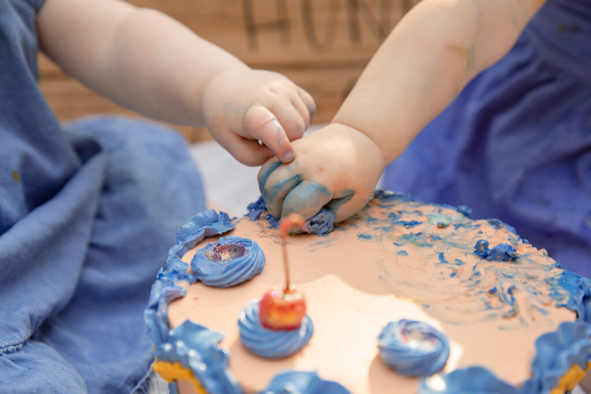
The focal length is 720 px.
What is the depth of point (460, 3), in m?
0.443
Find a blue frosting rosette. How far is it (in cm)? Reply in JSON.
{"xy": [271, 337], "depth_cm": 31.3}
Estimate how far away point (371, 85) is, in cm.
42.9
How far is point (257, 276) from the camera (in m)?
0.359
